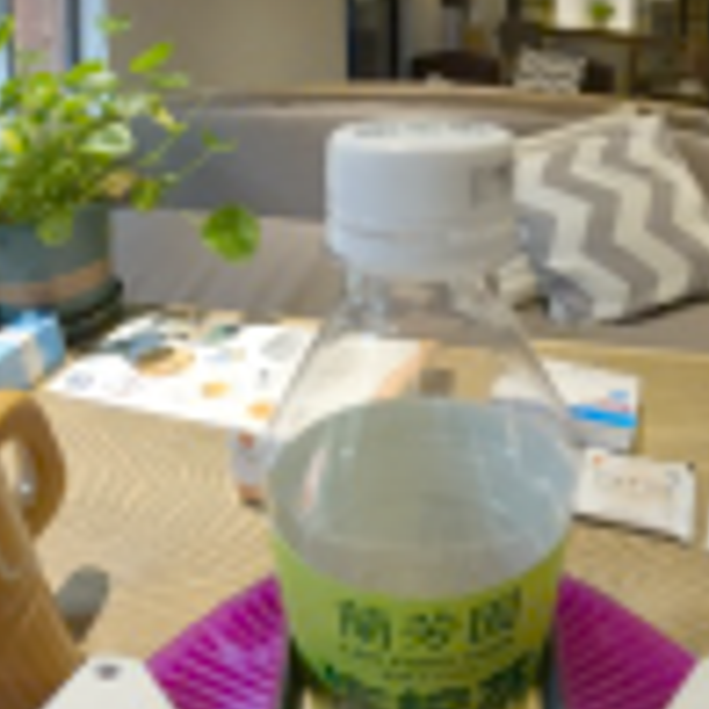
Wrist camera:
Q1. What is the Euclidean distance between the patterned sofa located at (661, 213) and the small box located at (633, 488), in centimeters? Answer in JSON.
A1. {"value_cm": 85.1}

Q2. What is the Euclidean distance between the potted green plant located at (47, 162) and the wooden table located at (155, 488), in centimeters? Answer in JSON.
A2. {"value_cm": 28.3}

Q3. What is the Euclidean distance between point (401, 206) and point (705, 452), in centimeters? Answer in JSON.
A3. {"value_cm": 36.2}

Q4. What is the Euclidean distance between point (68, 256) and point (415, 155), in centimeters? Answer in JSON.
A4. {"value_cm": 50.8}

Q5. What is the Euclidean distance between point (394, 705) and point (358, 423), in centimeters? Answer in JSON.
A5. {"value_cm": 5.8}

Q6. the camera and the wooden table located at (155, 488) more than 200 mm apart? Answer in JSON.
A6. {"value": true}

